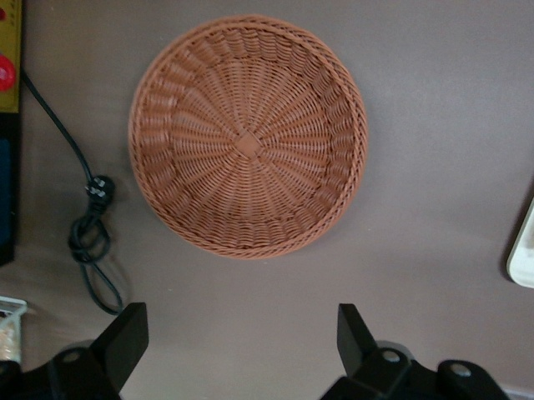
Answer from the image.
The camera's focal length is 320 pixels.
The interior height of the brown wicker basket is 5 centimetres.
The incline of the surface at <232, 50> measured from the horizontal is 56 degrees.
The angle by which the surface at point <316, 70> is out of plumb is 29 degrees.
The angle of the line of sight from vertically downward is 14 degrees.
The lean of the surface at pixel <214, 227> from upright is 32 degrees.
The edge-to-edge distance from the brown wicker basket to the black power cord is 6 centimetres.
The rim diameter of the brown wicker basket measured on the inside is 27 centimetres.
